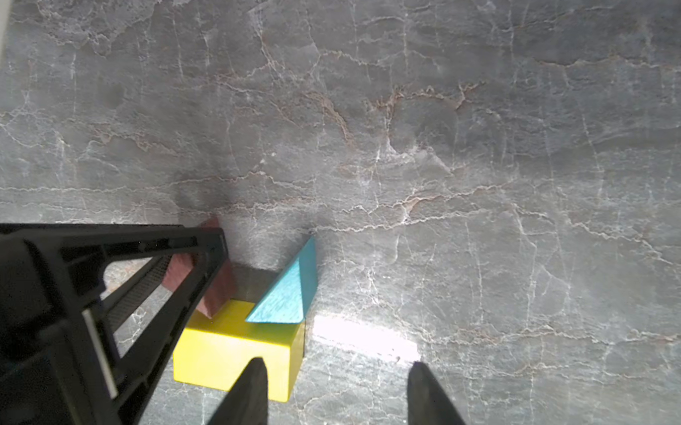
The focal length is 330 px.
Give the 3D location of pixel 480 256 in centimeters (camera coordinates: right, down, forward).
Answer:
(6.8, 1.9, 16.8)

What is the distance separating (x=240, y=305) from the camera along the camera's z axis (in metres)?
0.18

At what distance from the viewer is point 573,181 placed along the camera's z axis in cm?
15.5

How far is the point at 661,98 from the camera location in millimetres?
143

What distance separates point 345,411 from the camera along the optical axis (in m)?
0.20

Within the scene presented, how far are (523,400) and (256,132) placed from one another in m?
0.19

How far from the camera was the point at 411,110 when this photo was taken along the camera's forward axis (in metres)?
0.16

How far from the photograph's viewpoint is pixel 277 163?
0.557ft

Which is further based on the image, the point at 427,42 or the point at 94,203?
the point at 94,203

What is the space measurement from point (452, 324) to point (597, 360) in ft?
0.23

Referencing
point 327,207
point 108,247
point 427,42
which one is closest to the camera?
point 108,247

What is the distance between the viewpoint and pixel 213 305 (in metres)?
0.17

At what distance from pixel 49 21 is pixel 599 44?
26.7 cm

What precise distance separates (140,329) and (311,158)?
14.5 centimetres

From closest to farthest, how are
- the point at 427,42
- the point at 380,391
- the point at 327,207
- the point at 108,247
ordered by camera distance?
the point at 108,247, the point at 427,42, the point at 327,207, the point at 380,391

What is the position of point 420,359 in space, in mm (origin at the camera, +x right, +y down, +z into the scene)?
(42, 72, 184)

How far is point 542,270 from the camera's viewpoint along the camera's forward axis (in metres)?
0.17

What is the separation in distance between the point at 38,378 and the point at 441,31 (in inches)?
7.07

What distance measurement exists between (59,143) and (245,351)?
151mm

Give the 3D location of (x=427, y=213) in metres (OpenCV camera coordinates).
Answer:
(0.042, 0.000, 0.166)

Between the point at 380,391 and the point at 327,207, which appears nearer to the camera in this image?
the point at 327,207

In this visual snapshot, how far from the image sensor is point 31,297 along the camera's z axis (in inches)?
3.51

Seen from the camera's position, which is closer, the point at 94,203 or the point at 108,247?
the point at 108,247
